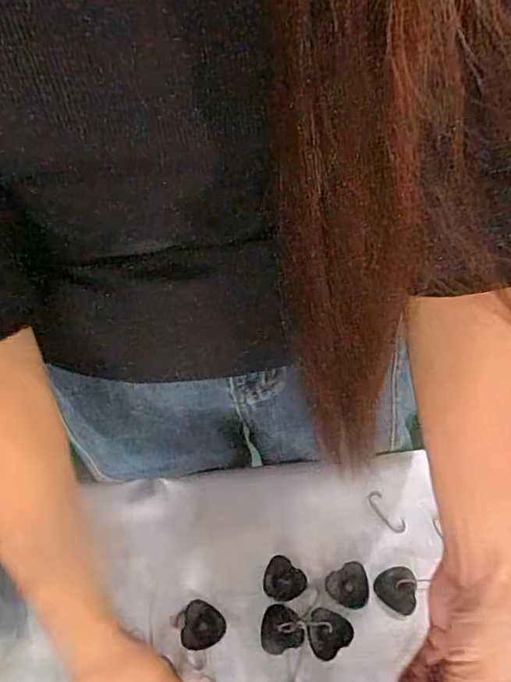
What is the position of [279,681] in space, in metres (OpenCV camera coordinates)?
(0.019, 0.261, 0.414)

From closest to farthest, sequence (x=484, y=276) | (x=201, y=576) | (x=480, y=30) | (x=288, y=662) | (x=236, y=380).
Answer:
(x=480, y=30) → (x=484, y=276) → (x=236, y=380) → (x=288, y=662) → (x=201, y=576)

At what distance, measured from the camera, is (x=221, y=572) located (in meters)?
0.462

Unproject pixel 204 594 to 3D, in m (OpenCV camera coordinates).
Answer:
(-0.043, 0.212, 0.453)

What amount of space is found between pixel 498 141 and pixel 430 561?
35.7 cm

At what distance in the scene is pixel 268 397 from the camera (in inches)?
15.74

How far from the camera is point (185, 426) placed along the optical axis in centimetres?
42.6

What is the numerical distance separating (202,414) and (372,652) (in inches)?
9.12

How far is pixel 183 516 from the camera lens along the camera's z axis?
0.491m

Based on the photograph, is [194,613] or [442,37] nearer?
[442,37]

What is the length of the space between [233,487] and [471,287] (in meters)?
0.304

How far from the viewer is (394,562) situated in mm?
465

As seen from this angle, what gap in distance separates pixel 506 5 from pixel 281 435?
0.341 metres

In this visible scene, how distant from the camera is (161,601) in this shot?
0.451 m

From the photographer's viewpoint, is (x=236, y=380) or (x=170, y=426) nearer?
(x=236, y=380)

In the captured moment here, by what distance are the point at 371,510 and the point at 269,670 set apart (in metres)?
0.156

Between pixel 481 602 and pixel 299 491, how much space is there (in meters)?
0.196

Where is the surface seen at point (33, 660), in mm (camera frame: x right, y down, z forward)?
(-175, 252, 426)

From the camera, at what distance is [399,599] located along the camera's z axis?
0.447m

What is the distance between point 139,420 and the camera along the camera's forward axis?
0.407 metres

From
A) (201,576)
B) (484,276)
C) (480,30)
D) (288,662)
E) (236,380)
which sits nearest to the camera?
(480,30)

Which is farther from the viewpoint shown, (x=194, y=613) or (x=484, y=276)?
(x=194, y=613)

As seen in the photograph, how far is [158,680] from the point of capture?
33.0 cm
